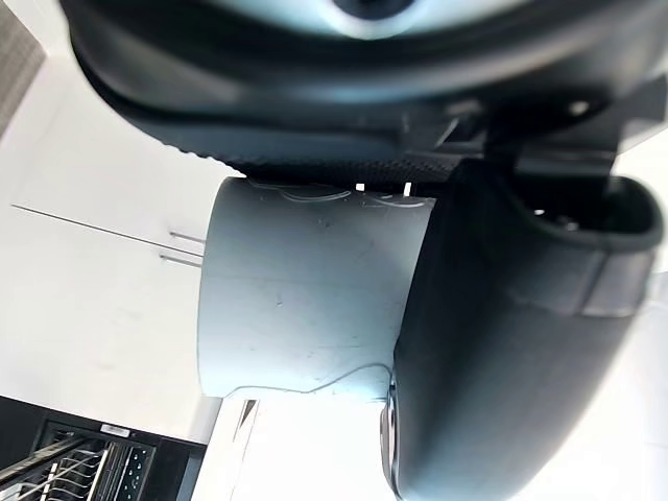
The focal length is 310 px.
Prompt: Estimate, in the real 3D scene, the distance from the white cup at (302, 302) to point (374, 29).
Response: Roughly 57 millimetres.

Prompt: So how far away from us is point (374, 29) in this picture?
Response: Roughly 40 millimetres.

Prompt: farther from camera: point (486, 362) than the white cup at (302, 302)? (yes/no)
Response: No.

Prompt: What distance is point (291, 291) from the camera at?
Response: Roughly 78 millimetres.

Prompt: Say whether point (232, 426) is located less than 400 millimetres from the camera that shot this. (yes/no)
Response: No.

